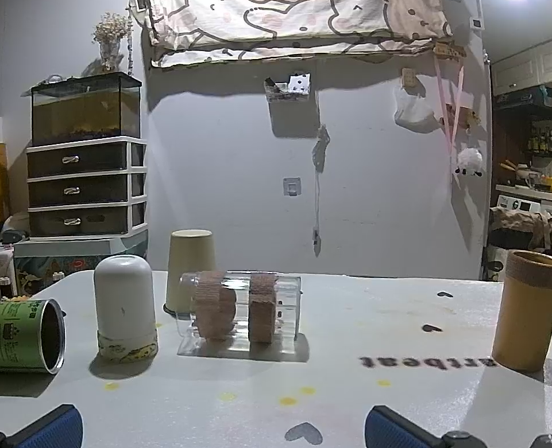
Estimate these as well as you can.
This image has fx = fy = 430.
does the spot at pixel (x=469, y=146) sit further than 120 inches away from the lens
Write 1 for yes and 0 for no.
0
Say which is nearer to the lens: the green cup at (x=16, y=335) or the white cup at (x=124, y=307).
The green cup.
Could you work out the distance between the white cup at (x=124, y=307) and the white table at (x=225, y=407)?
About 5.7 inches.
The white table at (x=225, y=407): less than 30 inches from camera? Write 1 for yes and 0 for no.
1
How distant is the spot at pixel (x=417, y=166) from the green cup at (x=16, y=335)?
About 48.7 inches.
